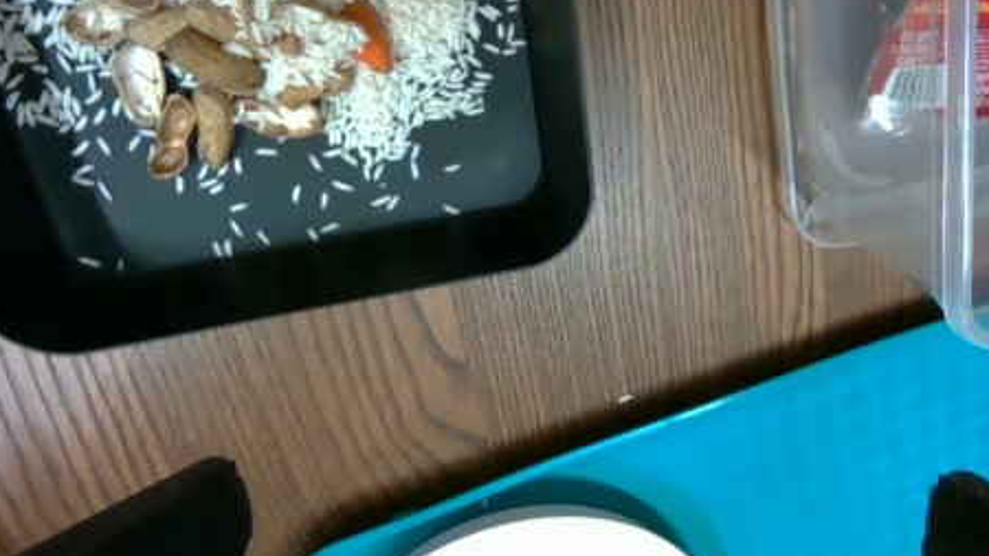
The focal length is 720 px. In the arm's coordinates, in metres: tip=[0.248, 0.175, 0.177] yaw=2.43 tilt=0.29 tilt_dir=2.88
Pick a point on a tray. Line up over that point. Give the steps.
Tray: pixel (27, 225)
Spot straight below the gripper: (460, 178)
Error right in the image ≈ -0.140 m
Error up in the image ≈ -0.007 m
Image right, in the arm's axes = (cos(yaw), sin(yaw)) = (cos(2.43), sin(2.43)) = (-0.757, 0.653)
Image up, in the arm's axes = (-sin(yaw), cos(yaw)) = (-0.653, -0.757)
Move = error right × image right + error up × image up = -0.140 × (-0.757, 0.653) + (-0.007) × (-0.653, -0.757) = (0.111, -0.086) m
Goal = tip + move = (0.248, 0.175) + (0.111, -0.086) = (0.359, 0.089) m
Distance to move = √(0.111² + (-0.086)²) = 0.140 m
Lined up before moving (within 0.02 m)? 0.140 ≥ 0.02, so no
